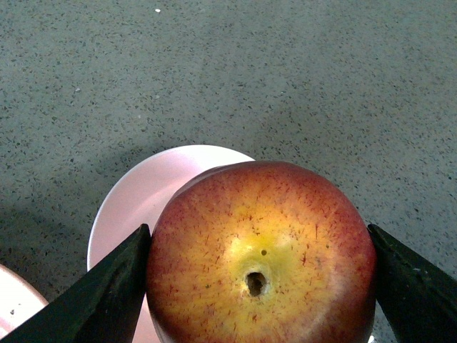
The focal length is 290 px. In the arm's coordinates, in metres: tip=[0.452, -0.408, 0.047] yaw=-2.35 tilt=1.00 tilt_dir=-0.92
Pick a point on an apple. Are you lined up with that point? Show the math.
Apple: pixel (262, 255)
Where the gripper would land if lowered straight down: (253, 235)
Offset right in the image ≈ -0.006 m (measured parallel to the ground, though from here the point appears right of the landing spot)
Offset up in the image ≈ -0.013 m
Image right, in the arm's axes = (cos(yaw), sin(yaw)) = (cos(-2.35), sin(-2.35)) = (-0.703, -0.711)
Image up, in the arm's axes = (-sin(yaw), cos(yaw)) = (0.711, -0.703)
Move = offset right × image right + offset up × image up = -0.006 × (-0.703, -0.711) + (-0.013) × (0.711, -0.703) = (-0.005, 0.013) m
Target = tip + move = (0.452, -0.408) + (-0.005, 0.013) = (0.447, -0.395) m
Distance to move = √((-0.005)² + 0.013²) = 0.014 m
Lined up (within 0.02 m)? 0.014 < 0.02, so yes
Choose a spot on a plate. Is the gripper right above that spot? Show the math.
Plate: pixel (137, 199)
Where the gripper would land if lowered straight down: (253, 235)
Offset right in the image ≈ -0.047 m
Offset up in the image ≈ 0.034 m
Image right, in the arm's axes = (cos(yaw), sin(yaw)) = (cos(-2.35), sin(-2.35)) = (-0.703, -0.711)
Image up, in the arm's axes = (-sin(yaw), cos(yaw)) = (0.711, -0.703)
Move = offset right × image right + offset up × image up = -0.047 × (-0.703, -0.711) + 0.034 × (0.711, -0.703) = (0.057, 0.010) m
Target = tip + move = (0.452, -0.408) + (0.057, 0.010) = (0.509, -0.398) m
Distance to move = √(0.057² + 0.010²) = 0.058 m
Lined up (within 0.02 m)? 0.058 ≥ 0.02, so no
